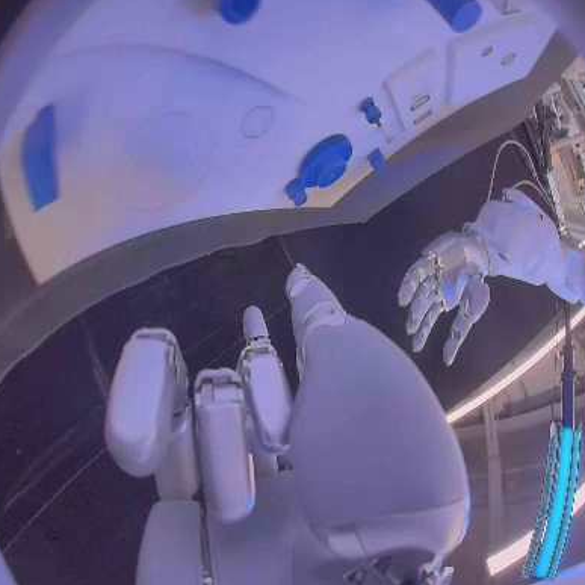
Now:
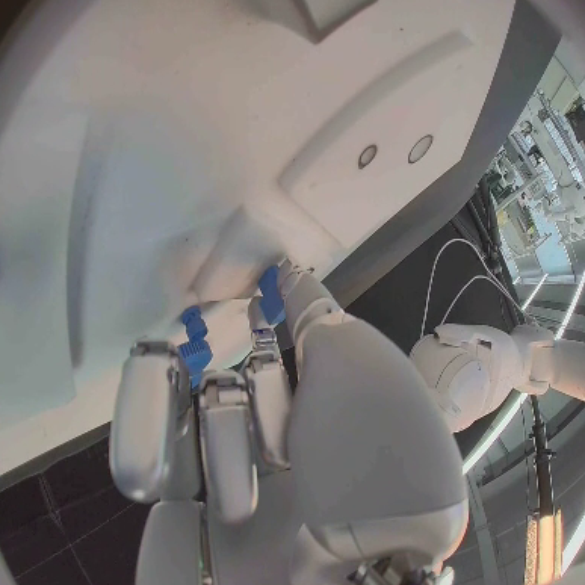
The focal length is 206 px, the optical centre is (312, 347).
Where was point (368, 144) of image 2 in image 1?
[487, 49]
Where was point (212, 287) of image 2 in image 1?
[395, 90]
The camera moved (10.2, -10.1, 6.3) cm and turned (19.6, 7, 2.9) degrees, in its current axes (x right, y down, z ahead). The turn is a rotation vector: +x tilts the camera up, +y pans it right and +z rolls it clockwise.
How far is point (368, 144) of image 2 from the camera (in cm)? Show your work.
In image 1: (487, 49)
Lens distortion: too large to triangulate
Estimated depth ≈ 7.9 cm
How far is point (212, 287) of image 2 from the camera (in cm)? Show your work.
In image 1: (395, 90)
Lens distortion: too large to triangulate
Estimated depth ≈ 10.7 cm
